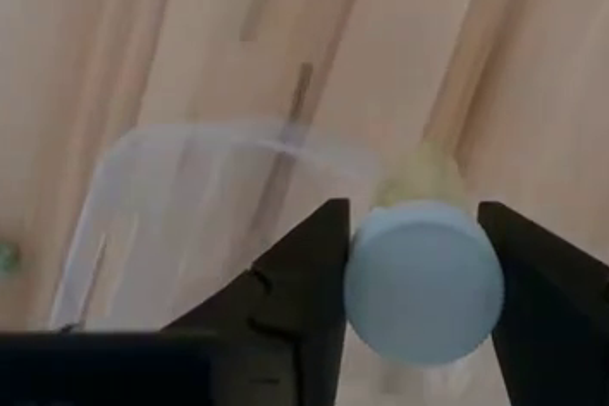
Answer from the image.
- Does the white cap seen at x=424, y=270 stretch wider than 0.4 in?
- yes
